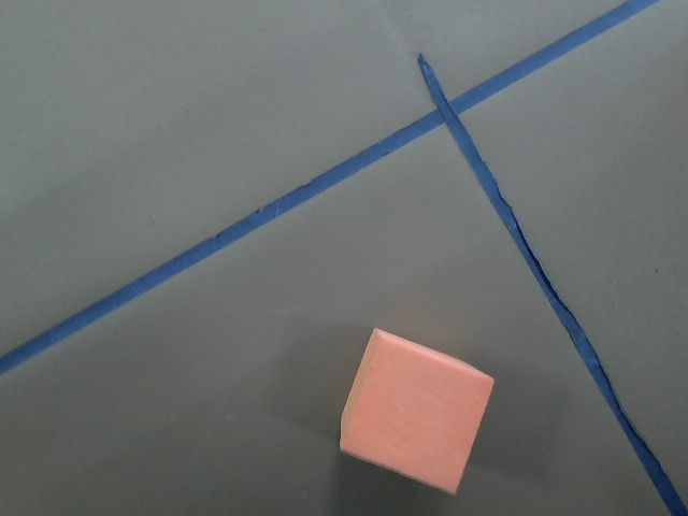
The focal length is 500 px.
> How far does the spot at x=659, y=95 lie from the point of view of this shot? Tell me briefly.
The spot at x=659, y=95 sits 0.32 m from the camera.
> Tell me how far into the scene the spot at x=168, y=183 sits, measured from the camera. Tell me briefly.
The spot at x=168, y=183 is at a depth of 0.31 m.
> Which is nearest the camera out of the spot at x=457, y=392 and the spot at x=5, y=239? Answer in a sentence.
Of the spot at x=457, y=392 and the spot at x=5, y=239, the shallower in depth is the spot at x=457, y=392.
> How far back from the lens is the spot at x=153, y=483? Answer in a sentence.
The distance from the camera to the spot at x=153, y=483 is 0.31 m.
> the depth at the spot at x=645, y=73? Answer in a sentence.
Looking through the camera, the spot at x=645, y=73 is about 0.32 m away.
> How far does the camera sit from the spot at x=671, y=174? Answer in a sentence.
The estimated depth of the spot at x=671, y=174 from the camera is 0.32 m.
